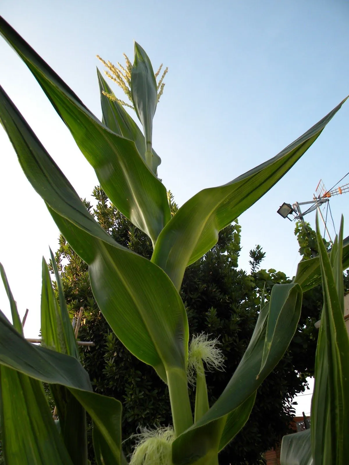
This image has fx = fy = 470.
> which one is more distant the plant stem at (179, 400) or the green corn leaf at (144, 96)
The green corn leaf
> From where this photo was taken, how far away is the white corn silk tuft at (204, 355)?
0.74 m
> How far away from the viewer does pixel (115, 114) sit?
0.99 m
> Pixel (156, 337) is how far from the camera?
0.65 m
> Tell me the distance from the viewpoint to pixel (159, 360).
0.67 m
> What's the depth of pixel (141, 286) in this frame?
0.64 m
